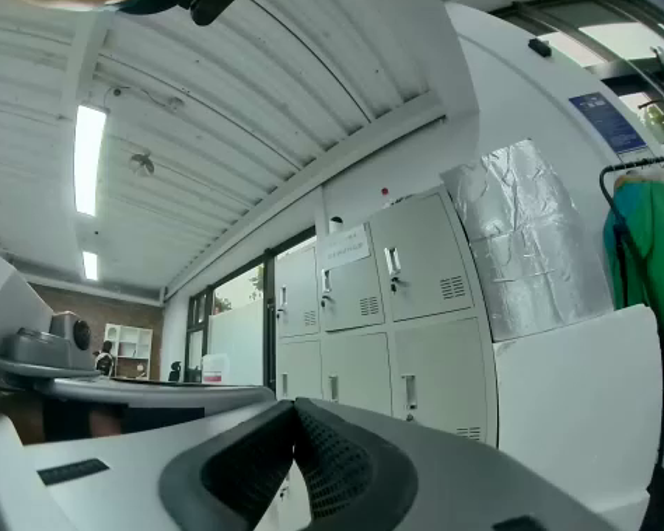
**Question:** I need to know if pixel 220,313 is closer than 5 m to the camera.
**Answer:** Yep.

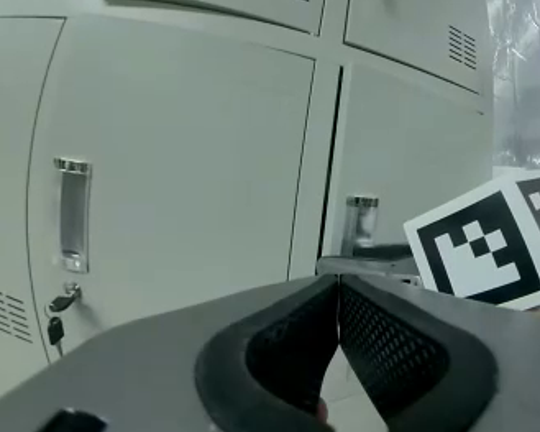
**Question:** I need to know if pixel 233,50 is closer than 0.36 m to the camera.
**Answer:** Yep.

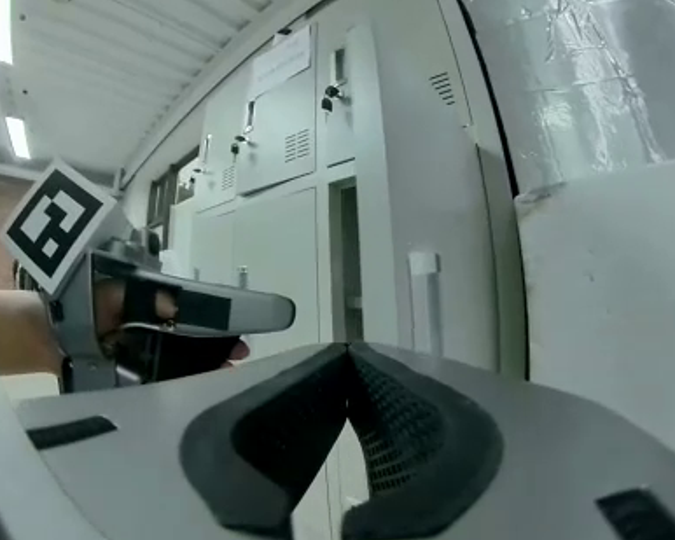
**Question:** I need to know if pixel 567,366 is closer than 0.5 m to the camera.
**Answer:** Yep.

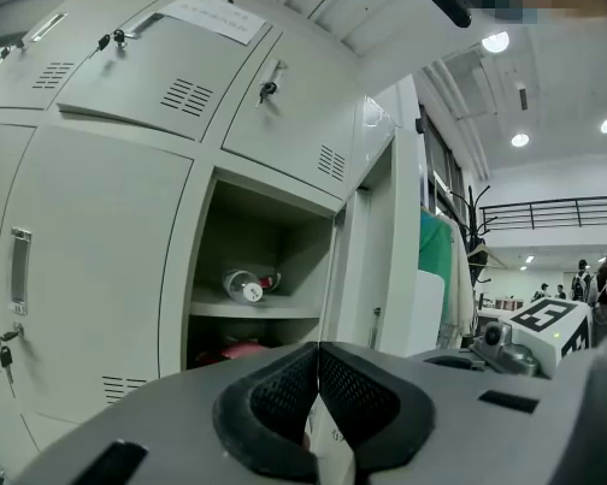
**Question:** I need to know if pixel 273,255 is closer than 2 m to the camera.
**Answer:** Yep.

